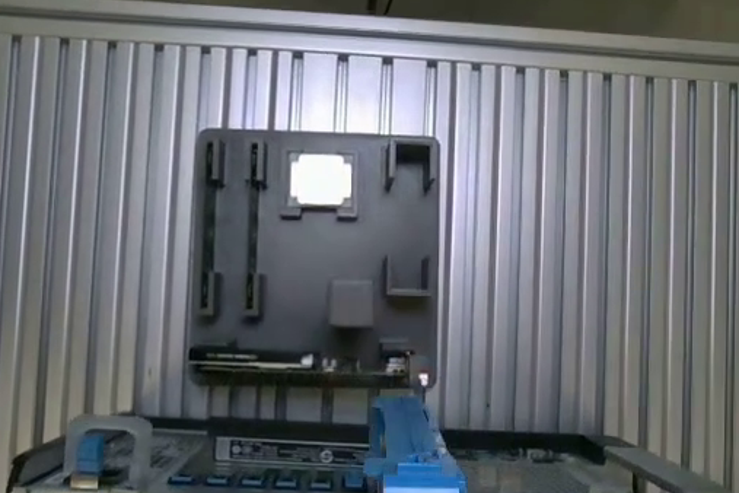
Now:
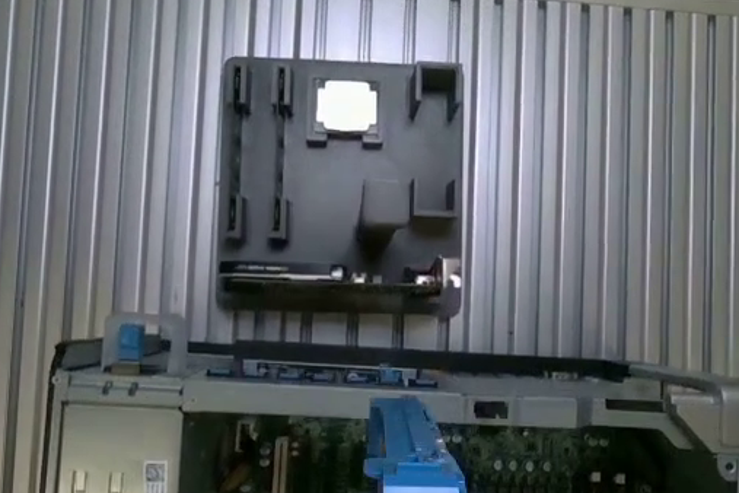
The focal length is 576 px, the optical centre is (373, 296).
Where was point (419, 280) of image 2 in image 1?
[390, 367]
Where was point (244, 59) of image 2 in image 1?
[217, 131]
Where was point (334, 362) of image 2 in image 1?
[308, 439]
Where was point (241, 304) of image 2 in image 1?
[215, 381]
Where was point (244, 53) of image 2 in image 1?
[218, 123]
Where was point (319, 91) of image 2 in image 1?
[293, 164]
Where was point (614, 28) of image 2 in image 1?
[593, 95]
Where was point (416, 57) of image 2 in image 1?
[392, 126]
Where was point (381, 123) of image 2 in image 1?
[355, 196]
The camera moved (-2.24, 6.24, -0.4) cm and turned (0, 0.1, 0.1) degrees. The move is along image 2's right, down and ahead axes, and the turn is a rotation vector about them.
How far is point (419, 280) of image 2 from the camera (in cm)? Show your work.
In image 1: (390, 367)
Lens distortion: small
Without the rotation = (390, 367) rotated by (0, -0.1, -0.1) degrees = (389, 367)
Shift in y = 367 - 280 = 87 px
Pixels from centre = 367 - 296 = 71 px
Depth = (focal length * move down - pixels from centre * move ahead) / shift = (576 * 6.24 - 71 * (-0.4)) / 87 = (3594.24 - (-28.4)) / 87 = 3622.64 / 87 = 41.6 cm
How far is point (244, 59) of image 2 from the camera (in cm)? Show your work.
In image 1: (217, 131)
Lens distortion: small
Without the rotation = (217, 131) rotated by (0, -0.1, -0.1) degrees = (216, 131)
Shift in y = 131 - 59 = 72 px
Pixels from centre = 131 - 296 = -165 px
Depth = (focal length * move down - pixels from centre * move ahead) / shift = (576 * 6.24 - (-165) * (-0.4)) / 72 = (3594.24 - 66) / 72 = 3528.24 / 72 = 49.0 cm
